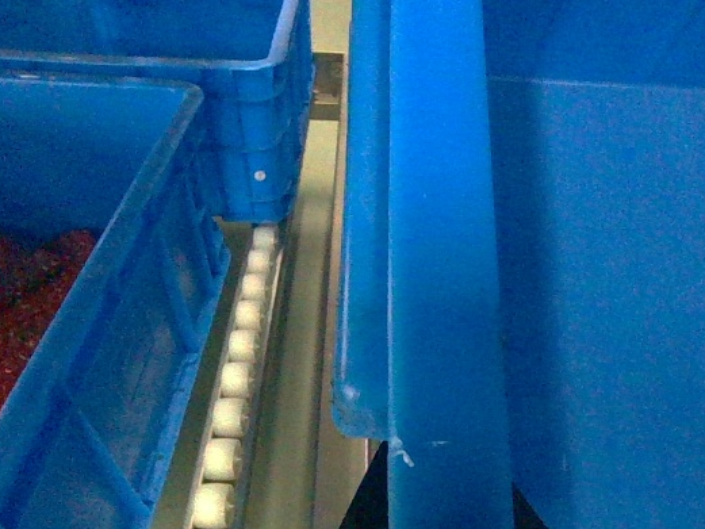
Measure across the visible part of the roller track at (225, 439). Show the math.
Actual size ≈ 3.9 cm
Edges: (203, 434), (253, 445)
Size in the image = √((253 − 203)² + (445 − 434)²) = 51 px
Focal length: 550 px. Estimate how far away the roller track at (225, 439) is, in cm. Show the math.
Depth = focal length × actual size / size in the image = 550 × 3.9 / 51 = 42.1 cm
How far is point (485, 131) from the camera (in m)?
0.082
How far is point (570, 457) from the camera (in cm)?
23.2
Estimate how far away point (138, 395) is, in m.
0.349
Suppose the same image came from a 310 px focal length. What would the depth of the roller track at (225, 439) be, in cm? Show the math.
Depth = focal length × actual size / size in the image = 310 × 3.9 / 51 = 23.7 cm
